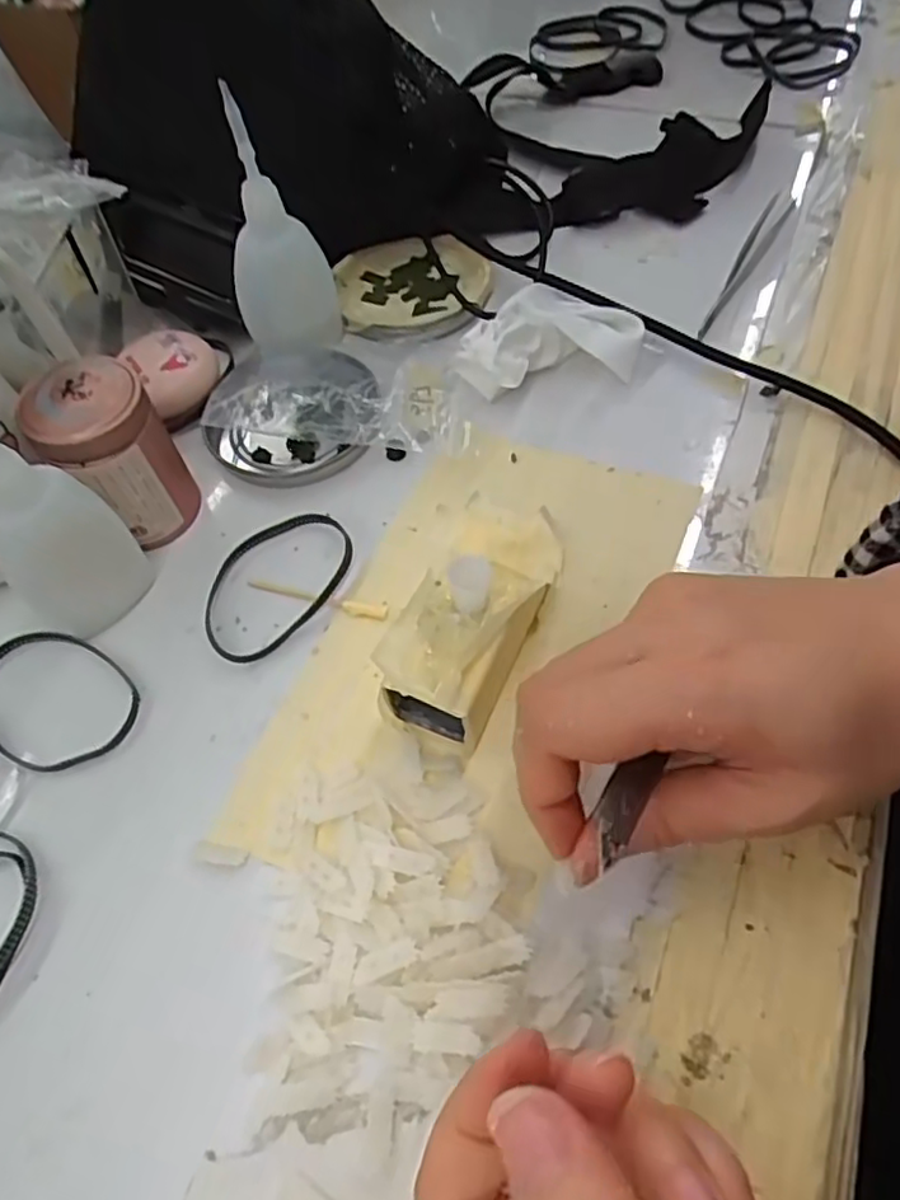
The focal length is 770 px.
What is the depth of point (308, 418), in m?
0.332
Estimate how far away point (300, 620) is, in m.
0.300
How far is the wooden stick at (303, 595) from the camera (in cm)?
29.8
